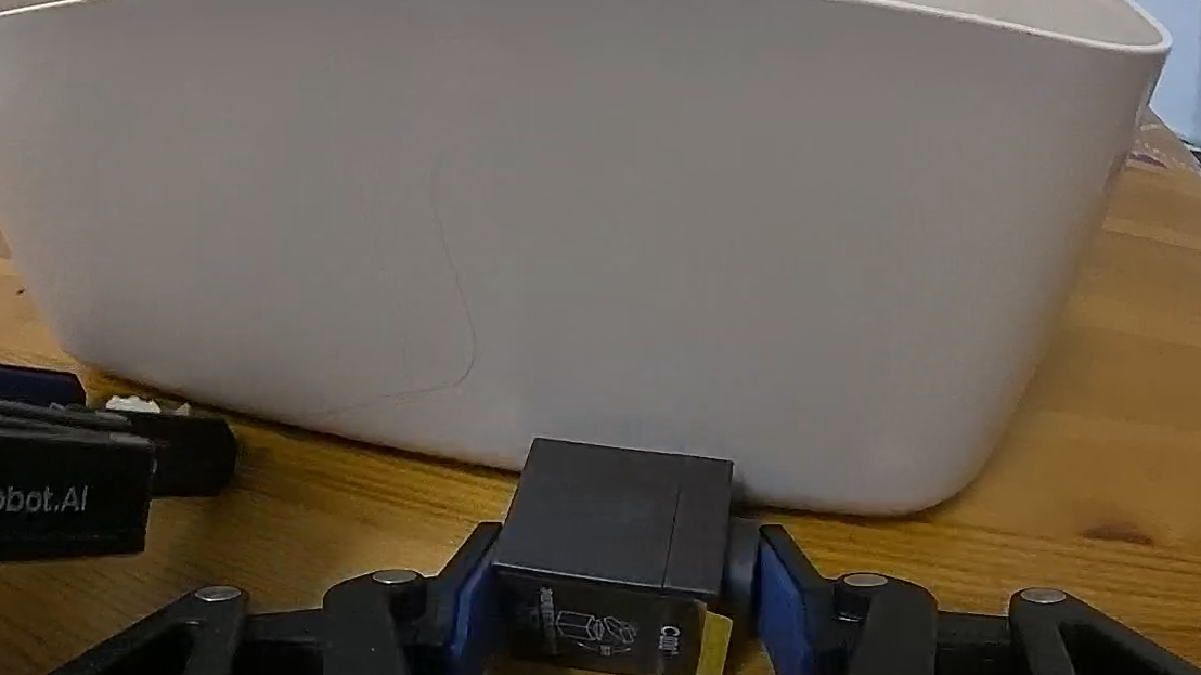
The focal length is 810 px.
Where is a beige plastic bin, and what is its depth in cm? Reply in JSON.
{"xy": [465, 163], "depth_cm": 12.2}
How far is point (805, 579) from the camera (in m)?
0.11
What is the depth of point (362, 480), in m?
0.18
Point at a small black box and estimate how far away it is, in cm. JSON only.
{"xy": [610, 558], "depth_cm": 12.2}
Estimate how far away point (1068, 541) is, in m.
0.18
